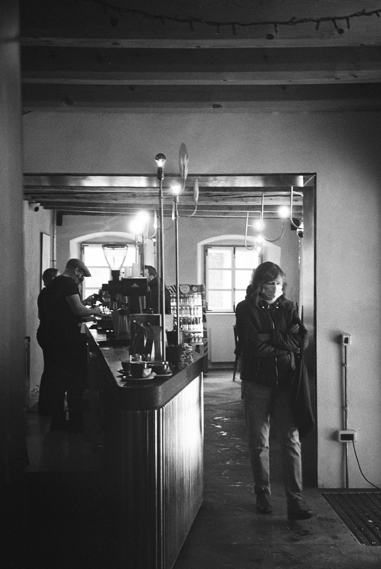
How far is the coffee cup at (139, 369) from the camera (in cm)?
262.3
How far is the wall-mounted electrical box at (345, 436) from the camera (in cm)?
434.4
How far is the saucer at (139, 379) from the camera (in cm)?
262.1
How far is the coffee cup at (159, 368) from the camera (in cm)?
277.9
